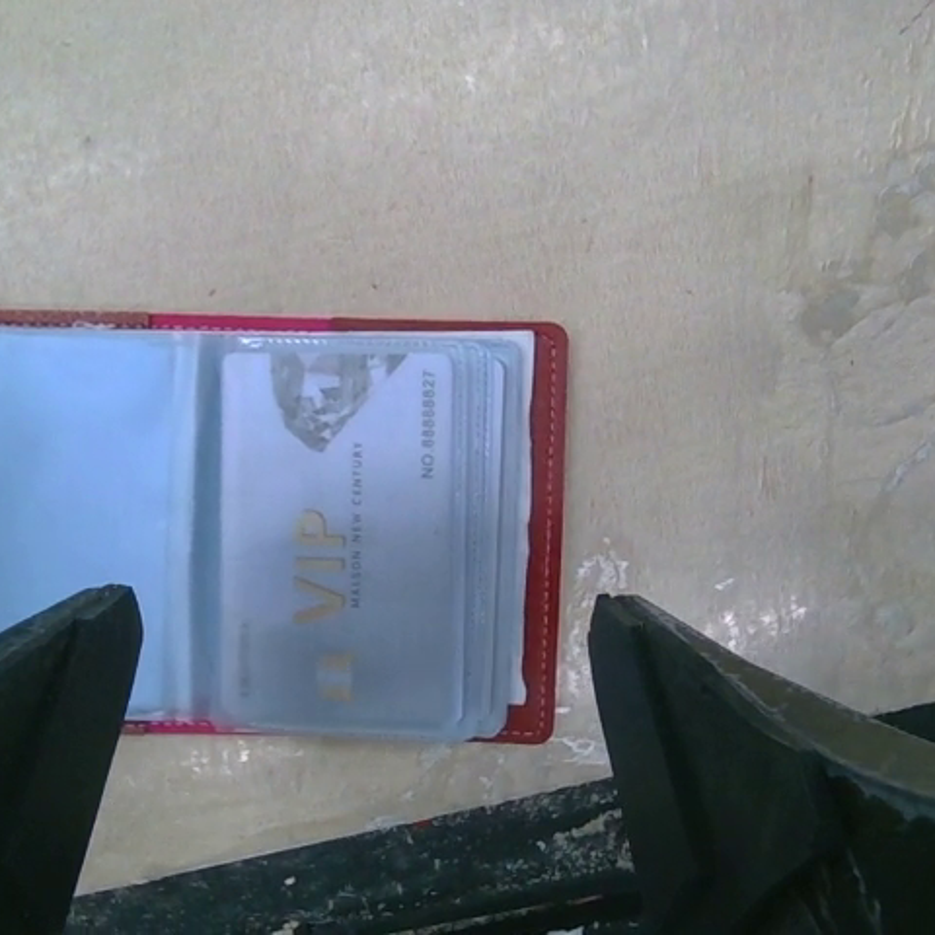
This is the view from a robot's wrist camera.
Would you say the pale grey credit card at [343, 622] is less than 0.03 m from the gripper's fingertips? no
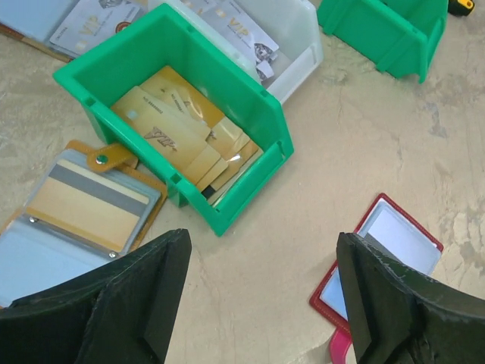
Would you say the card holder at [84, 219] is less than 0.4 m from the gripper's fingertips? yes
